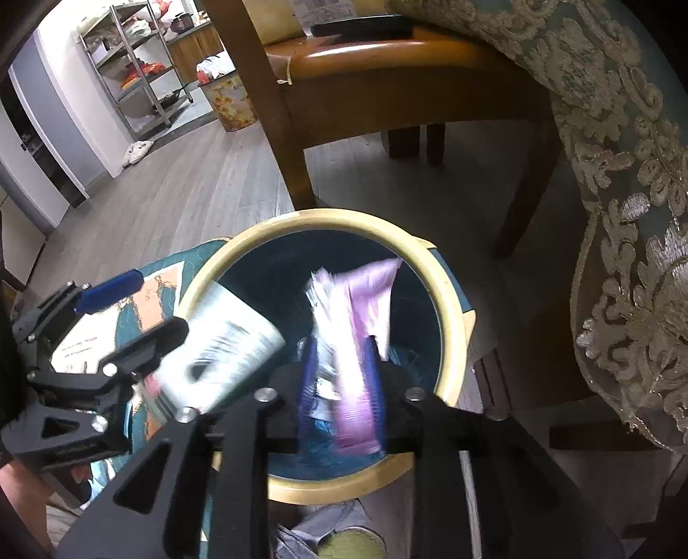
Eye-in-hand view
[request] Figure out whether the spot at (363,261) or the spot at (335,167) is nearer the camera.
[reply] the spot at (363,261)
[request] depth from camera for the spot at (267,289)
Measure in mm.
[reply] 307mm
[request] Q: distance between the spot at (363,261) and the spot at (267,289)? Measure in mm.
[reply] 120mm
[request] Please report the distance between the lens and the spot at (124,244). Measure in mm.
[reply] 766mm
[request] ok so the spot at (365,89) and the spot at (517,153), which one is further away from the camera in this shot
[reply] the spot at (517,153)
